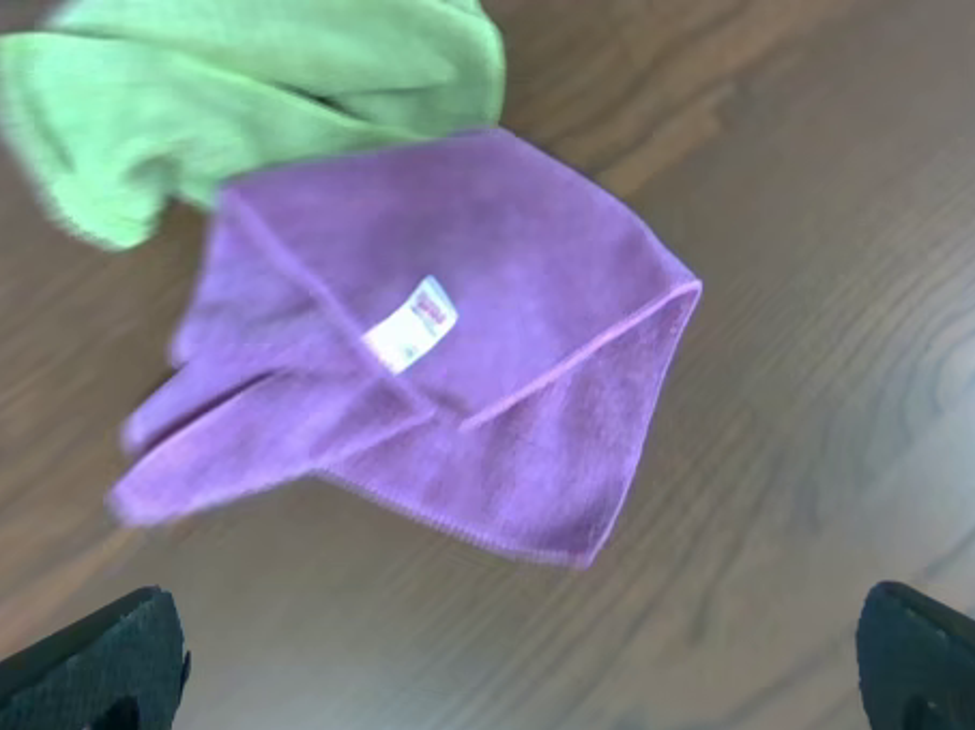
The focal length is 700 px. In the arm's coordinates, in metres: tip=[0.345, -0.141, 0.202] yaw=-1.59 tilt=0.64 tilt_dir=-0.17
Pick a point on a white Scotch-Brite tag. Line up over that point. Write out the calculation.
White Scotch-Brite tag: at (402, 336)
Spot straight below the gripper: (455, 563)
Error right in the image: about -0.025 m
Error up in the image: about 0.090 m
Image right, in the arm's axes = (cos(yaw), sin(yaw)) = (cos(-1.59), sin(-1.59)) = (-0.019, -1.000)
Image up, in the arm's axes = (-sin(yaw), cos(yaw)) = (1.000, -0.019)
Move = error right * image right + error up * image up = -0.025 * (-0.019, -1.000) + 0.090 * (1.000, -0.019) = (0.090, 0.023) m
Target = tip + move = (0.345, -0.141) + (0.090, 0.023) = (0.435, -0.118) m
Length of the move = sqrt(0.090^2 + 0.023^2) = 0.093 m
Lined up to begin with (within 0.02 m)? 0.093 >= 0.02, so no
